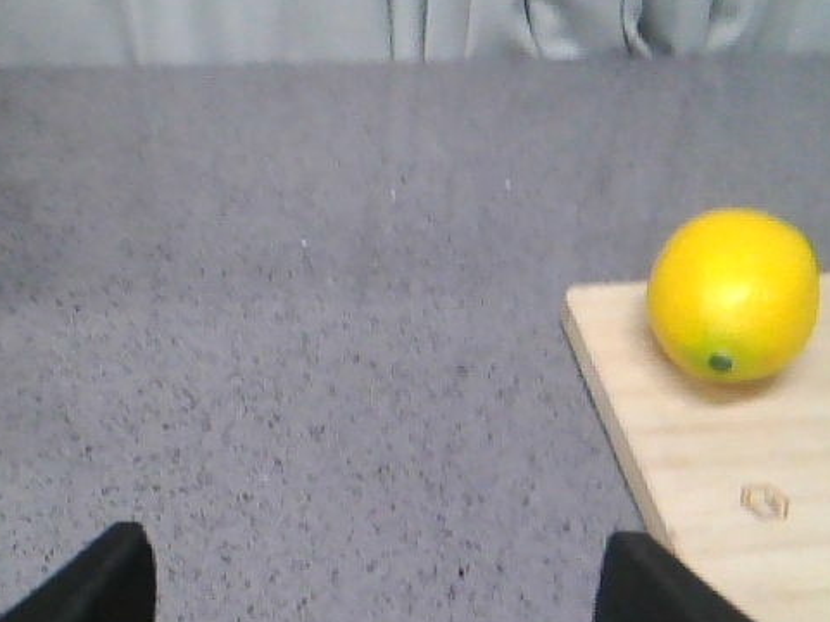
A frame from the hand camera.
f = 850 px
[INFO] the board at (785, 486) horizontal side vs hand: right
[INFO] the lemon left-right relation to gripper: right
[INFO] the board ahead of fingertips along the approach axis: 18.7cm
[INFO] the lemon depth along approach from the gripper tips: 21.9cm
